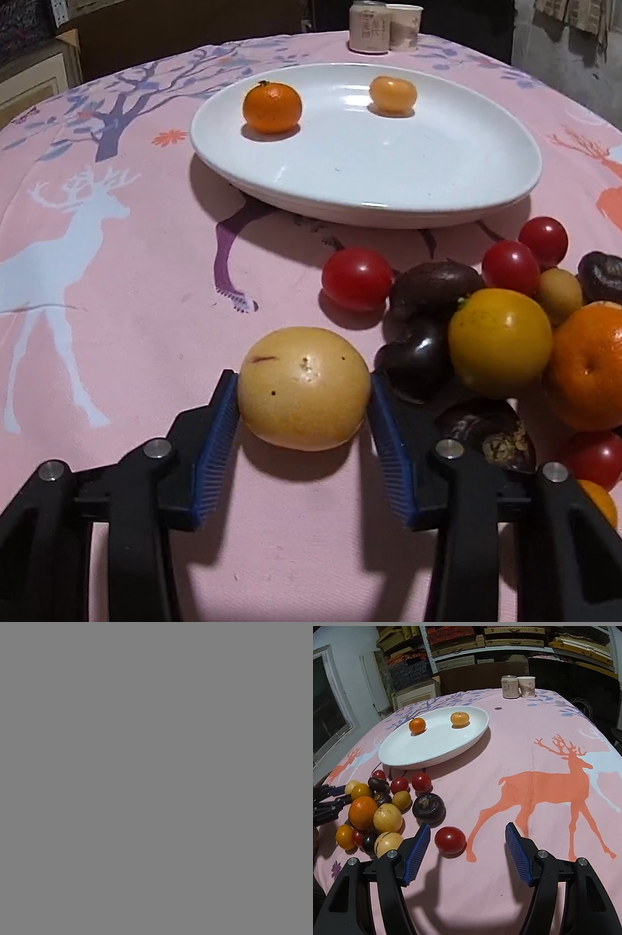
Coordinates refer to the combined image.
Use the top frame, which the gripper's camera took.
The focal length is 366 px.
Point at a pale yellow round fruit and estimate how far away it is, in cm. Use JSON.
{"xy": [304, 387], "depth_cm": 10.5}
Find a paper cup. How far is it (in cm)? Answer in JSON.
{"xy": [404, 28], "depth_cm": 47.5}
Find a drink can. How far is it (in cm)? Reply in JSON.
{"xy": [370, 28], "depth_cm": 45.7}
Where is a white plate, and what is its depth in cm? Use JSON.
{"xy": [426, 184], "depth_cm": 22.2}
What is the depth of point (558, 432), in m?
0.118
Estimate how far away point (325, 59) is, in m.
0.459
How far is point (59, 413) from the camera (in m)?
0.127
